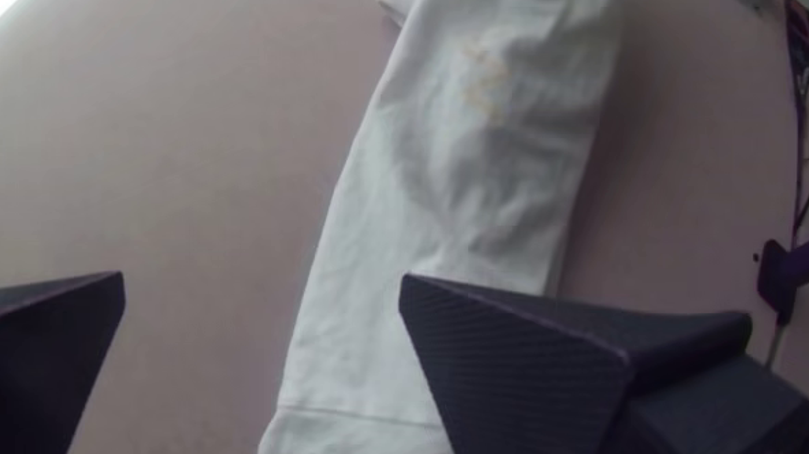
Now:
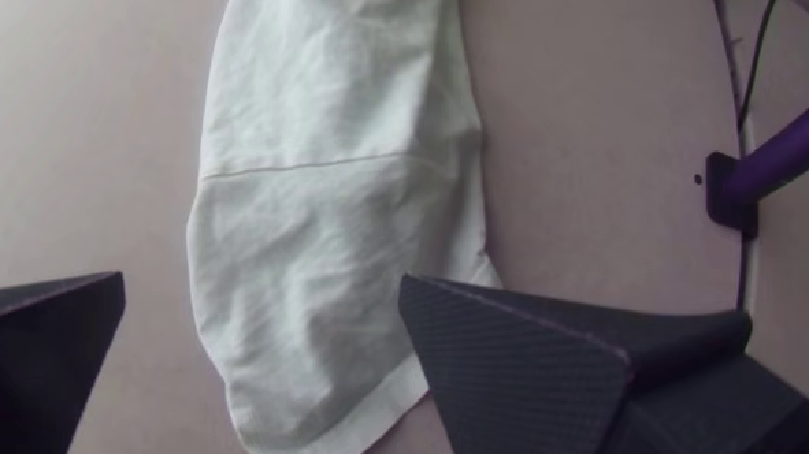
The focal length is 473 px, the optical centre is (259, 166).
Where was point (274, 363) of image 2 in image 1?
hidden
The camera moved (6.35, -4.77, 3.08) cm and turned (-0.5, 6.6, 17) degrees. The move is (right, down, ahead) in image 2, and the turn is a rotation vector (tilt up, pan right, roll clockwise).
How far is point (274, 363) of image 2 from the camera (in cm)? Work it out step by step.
In image 1: hidden, so can't triangulate
Depth: about 20.4 cm
